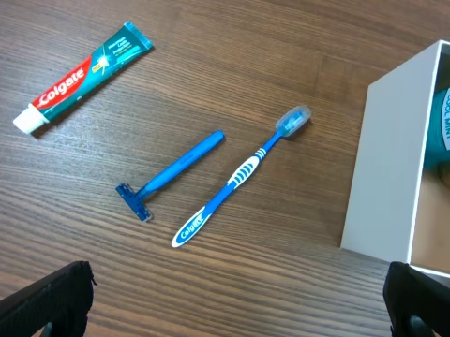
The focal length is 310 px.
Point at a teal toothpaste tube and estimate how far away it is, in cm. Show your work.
Pixel: (128, 45)
Edge pixels: (23, 131), (141, 33)
Size in pixels = √((141 - 23)² + (131 - 33)²) = 153 px
Real size ≈ 14.2 cm
Distance from the camera = focal length × real size / size in pixels = 310 × 14.2 / 153 = 28.8 cm
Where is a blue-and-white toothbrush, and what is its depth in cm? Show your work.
Pixel: (297, 116)
Edge pixels: (171, 242), (306, 107)
Size in pixels = √((306 - 171)² + (242 - 107)²) = 191 px
Real size ≈ 18.6 cm
Distance from the camera = focal length × real size / size in pixels = 310 × 18.6 / 191 = 30.2 cm
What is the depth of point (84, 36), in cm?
29.8
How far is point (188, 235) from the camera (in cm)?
28.4
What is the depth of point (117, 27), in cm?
30.5
